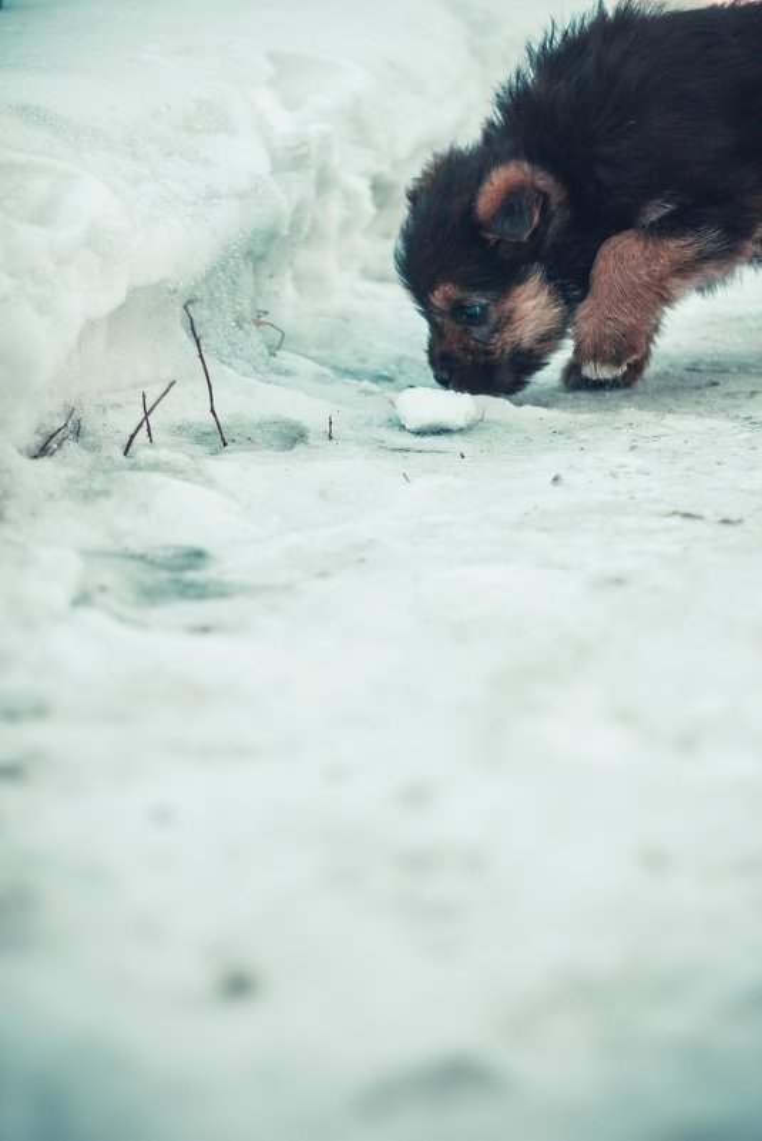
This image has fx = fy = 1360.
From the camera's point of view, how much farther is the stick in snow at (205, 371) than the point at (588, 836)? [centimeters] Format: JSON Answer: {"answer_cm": 28.8}
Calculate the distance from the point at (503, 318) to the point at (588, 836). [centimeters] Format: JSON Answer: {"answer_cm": 52.9}
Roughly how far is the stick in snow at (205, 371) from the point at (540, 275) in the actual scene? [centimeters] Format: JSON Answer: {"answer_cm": 27.4}
